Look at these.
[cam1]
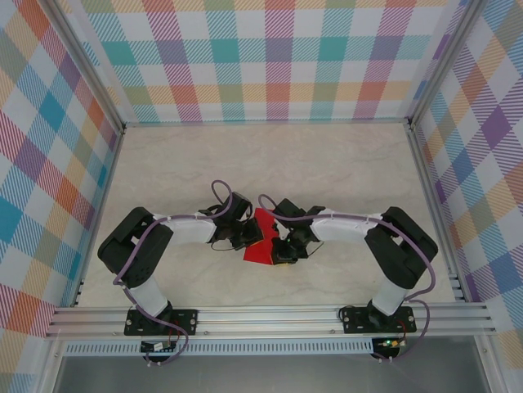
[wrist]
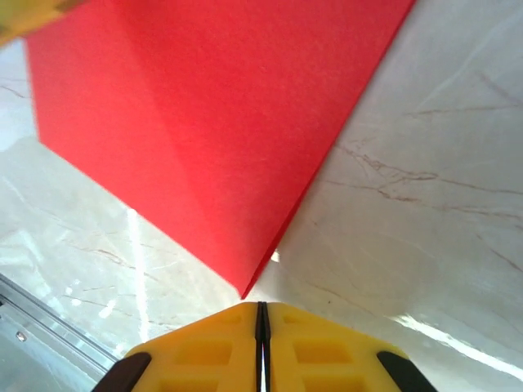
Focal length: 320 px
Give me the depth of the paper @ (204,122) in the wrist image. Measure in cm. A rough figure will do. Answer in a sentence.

The z-distance from the camera to the paper @ (204,122) in the wrist image is 8 centimetres.

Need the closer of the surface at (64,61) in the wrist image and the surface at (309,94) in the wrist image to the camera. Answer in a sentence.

The nearer to the camera, of the surface at (64,61) in the wrist image and the surface at (309,94) in the wrist image, is the surface at (309,94) in the wrist image.

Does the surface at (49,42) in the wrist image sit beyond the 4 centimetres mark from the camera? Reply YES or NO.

YES.

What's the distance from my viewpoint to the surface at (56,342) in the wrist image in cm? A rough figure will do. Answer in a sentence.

The surface at (56,342) in the wrist image has a depth from the camera of 24 centimetres.

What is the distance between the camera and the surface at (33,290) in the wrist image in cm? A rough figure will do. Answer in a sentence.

The distance from the camera to the surface at (33,290) in the wrist image is 21 centimetres.

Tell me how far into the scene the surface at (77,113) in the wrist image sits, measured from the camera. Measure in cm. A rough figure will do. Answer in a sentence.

The depth of the surface at (77,113) in the wrist image is 10 centimetres.

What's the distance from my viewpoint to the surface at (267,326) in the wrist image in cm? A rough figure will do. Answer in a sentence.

From where the picture was taken, the surface at (267,326) in the wrist image is about 7 centimetres away.

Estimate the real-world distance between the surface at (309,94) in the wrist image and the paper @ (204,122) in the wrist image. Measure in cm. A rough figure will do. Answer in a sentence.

Between the surface at (309,94) in the wrist image and the paper @ (204,122) in the wrist image, the distance is 3 centimetres.

